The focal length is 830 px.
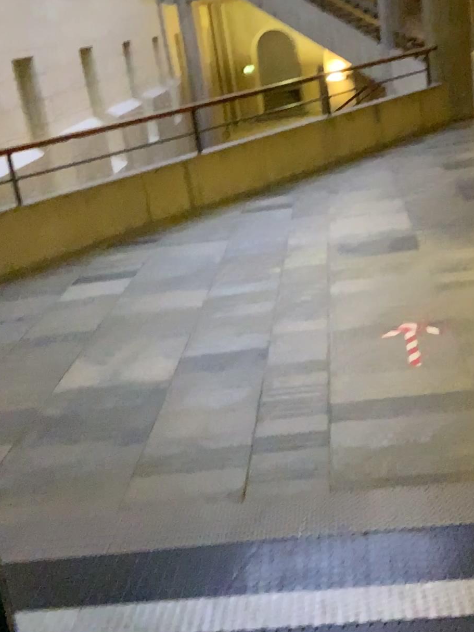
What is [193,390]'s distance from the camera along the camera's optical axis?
3.87 m

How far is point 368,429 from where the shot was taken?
3.25 meters

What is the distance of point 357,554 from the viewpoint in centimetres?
250

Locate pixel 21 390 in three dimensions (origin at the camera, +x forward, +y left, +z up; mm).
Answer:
(4195, 1070, -368)

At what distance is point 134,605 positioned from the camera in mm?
2409

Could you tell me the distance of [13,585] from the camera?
2.57 meters

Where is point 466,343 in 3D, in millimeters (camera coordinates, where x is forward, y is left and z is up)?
(3863, -1071, -129)

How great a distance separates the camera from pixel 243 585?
2.44 m

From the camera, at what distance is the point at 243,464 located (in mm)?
3152

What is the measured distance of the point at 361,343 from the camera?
13.2 ft

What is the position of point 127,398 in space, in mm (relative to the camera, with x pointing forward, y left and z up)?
(3909, 510, -381)

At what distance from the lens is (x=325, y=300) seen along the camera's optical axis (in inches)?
182

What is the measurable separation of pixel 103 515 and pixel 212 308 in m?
2.05
